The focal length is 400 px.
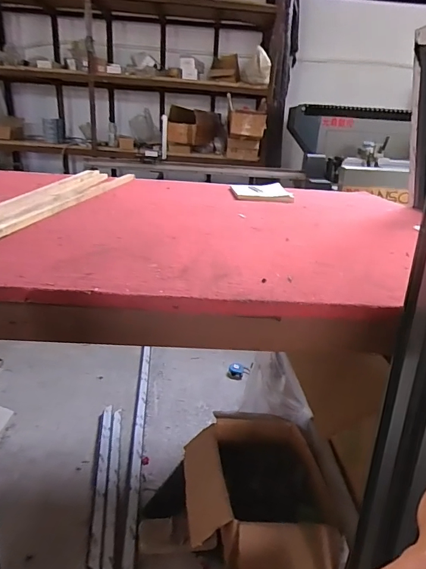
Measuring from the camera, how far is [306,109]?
257.4 centimetres

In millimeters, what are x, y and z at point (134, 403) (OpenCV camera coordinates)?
(-296, 450, 1506)

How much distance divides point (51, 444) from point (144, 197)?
2.791 feet

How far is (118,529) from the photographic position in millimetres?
1035

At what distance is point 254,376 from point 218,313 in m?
0.81

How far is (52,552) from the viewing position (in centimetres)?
98.0

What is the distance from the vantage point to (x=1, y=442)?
4.367ft

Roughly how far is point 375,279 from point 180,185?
37.99 inches

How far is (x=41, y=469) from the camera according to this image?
123.7 centimetres

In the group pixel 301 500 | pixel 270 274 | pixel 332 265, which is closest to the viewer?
pixel 270 274

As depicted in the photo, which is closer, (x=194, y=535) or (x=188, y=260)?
(x=188, y=260)

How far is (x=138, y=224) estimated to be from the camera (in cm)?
95.1

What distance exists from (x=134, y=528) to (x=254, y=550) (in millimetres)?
358

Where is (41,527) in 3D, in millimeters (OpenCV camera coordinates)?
(-440, 623, 1008)

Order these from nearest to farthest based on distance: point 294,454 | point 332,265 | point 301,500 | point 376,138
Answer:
point 332,265 → point 301,500 → point 294,454 → point 376,138

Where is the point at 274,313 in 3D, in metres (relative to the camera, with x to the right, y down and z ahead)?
(0.085, 0.040, 0.555)

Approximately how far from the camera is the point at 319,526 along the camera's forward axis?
0.88m

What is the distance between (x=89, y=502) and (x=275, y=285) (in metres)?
0.90

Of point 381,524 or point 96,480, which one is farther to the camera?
point 96,480

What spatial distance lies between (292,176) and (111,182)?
4.720ft

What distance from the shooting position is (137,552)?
0.96 meters

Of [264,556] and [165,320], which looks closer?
[165,320]

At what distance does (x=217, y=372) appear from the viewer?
176.5 cm
